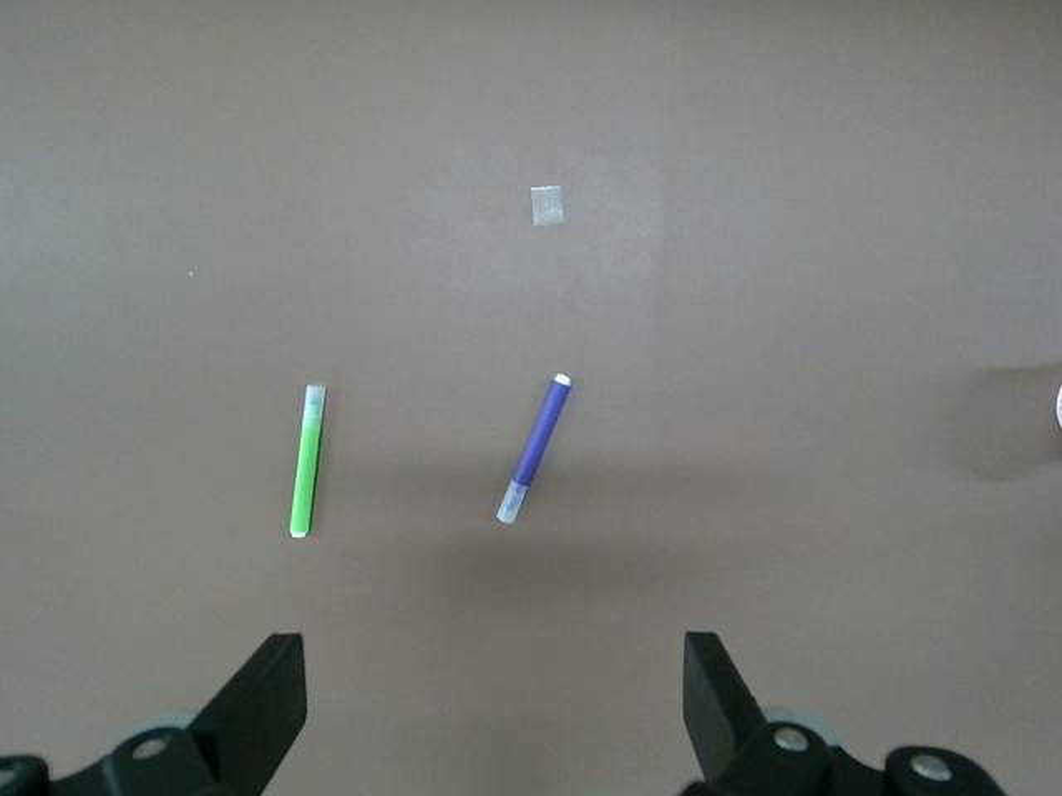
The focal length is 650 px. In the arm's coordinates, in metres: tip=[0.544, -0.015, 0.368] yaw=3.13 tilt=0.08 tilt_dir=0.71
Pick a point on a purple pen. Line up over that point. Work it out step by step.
Purple pen: at (536, 443)
Spot straight below the gripper: (551, 417)
Offset right in the picture ≈ -0.012 m
Offset up in the picture ≈ -0.021 m
Picture right, in the arm's axes = (cos(yaw), sin(yaw)) = (cos(3.13), sin(3.13)) = (-1.000, 0.012)
Picture up, in the arm's axes = (-sin(yaw), cos(yaw)) = (-0.012, -1.000)
Move = offset right × picture right + offset up × picture up = -0.012 × (-1.000, 0.012) + (-0.021) × (-0.012, -1.000) = (0.012, 0.021) m
Target = tip + move = (0.544, -0.015) + (0.012, 0.021) = (0.556, 0.006) m
Distance to move = √(0.012² + 0.021²) = 0.024 m
Already lined up (within 0.02 m)? 0.024 ≥ 0.02, so no
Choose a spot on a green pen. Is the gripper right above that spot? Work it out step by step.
Green pen: at (316, 393)
Spot straight below the gripper: (551, 417)
Offset right in the picture ≈ -0.196 m
Offset up in the picture ≈ 0.022 m
Picture right, in the arm's axes = (cos(yaw), sin(yaw)) = (cos(3.13), sin(3.13)) = (-1.000, 0.012)
Picture up, in the arm's axes = (-sin(yaw), cos(yaw)) = (-0.012, -1.000)
Move = offset right × picture right + offset up × picture up = -0.196 × (-1.000, 0.012) + 0.022 × (-0.012, -1.000) = (0.196, -0.024) m
Target = tip + move = (0.544, -0.015) + (0.196, -0.024) = (0.740, -0.039) m
Distance to move = √(0.196² + (-0.024)²) = 0.197 m
Lined up (within 0.02 m)? 0.197 ≥ 0.02, so no
